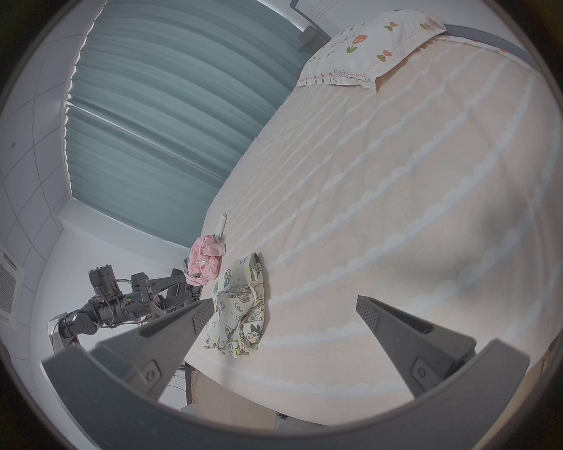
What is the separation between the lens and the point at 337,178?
0.266 m

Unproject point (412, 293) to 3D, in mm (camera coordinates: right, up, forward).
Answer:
(136, -70, 119)

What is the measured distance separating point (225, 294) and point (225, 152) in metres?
1.500

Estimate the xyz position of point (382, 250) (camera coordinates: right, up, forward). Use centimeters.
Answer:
(12.3, -3.0, 16.4)

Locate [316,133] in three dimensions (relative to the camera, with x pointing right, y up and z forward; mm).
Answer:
(100, 259, 383)

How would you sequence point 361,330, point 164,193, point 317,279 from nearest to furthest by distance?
point 361,330
point 317,279
point 164,193

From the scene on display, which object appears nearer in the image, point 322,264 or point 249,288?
point 322,264

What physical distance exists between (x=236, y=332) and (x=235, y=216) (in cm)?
49.5

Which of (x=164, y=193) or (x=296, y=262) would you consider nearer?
(x=296, y=262)

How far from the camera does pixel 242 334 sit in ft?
0.898

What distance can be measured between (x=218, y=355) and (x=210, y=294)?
0.283 meters

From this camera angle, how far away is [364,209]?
202 mm

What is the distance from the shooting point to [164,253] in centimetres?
219.3

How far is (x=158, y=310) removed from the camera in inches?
9.11

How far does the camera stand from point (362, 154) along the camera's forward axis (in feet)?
0.765

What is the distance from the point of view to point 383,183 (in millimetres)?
188

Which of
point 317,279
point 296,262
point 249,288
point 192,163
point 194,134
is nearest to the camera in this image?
point 317,279

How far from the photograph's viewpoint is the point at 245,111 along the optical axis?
3.821 feet

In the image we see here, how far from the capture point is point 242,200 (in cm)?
69.7

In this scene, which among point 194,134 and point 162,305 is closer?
point 162,305

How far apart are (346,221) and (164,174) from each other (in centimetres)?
201.8

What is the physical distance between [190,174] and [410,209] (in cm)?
191.9

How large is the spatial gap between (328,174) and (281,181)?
7.03 inches
